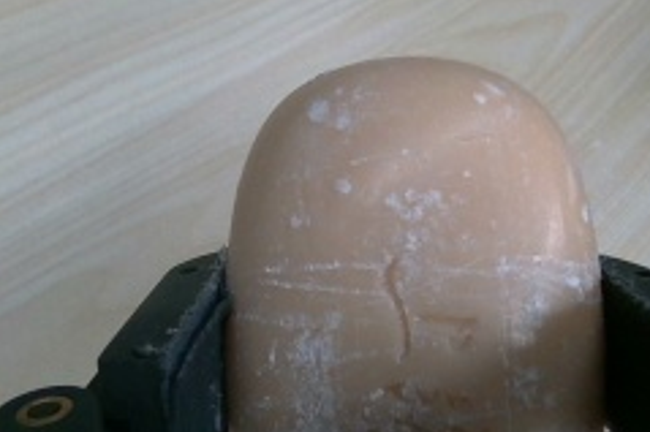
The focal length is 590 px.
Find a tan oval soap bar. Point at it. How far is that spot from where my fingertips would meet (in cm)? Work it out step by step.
Where the fingertips would meet: pixel (410, 292), depth ≈ 11.2 cm
Tan oval soap bar: pixel (417, 340), depth ≈ 7.8 cm
Ahead = object depth − fingertip depth = 7.8 − 11.2 = -3.4 cm
Right of the fingertips ≈ -0.2 cm
Down from the fingertips ≈ 0.4 cm
Distance = √(ahead² + right² + down²) = √((-3.4)² + (-0.2)² + 0.4²) = 3.4 cm
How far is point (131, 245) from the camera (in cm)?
19.1
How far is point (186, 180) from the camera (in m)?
0.203
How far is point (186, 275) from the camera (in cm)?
8.8
